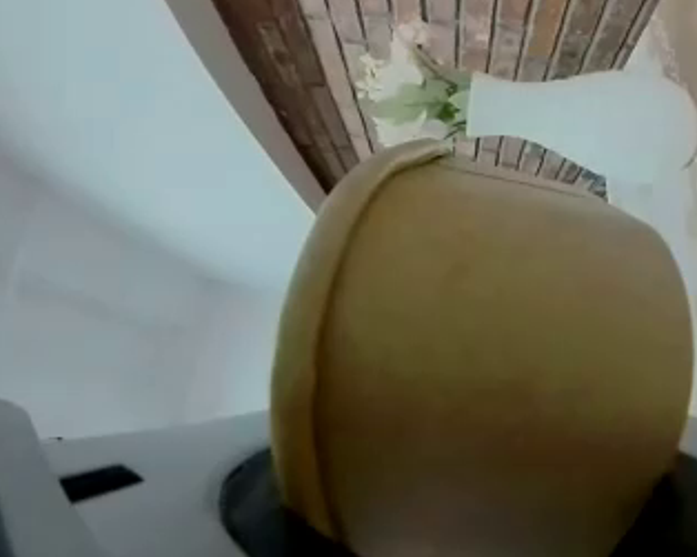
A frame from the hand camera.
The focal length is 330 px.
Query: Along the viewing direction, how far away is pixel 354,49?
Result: In camera coordinates, pixel 354,49 has a depth of 0.59m.
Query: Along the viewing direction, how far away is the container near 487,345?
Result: In camera coordinates, the container near 487,345 has a depth of 0.06m.
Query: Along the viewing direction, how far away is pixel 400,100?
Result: In camera coordinates, pixel 400,100 has a depth of 0.23m.
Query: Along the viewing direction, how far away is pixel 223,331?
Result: In camera coordinates, pixel 223,331 has a depth of 3.24m.
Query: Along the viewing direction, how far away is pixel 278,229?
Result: In camera coordinates, pixel 278,229 has a depth of 1.39m.
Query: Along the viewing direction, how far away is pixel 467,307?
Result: In camera coordinates, pixel 467,307 has a depth of 0.06m.
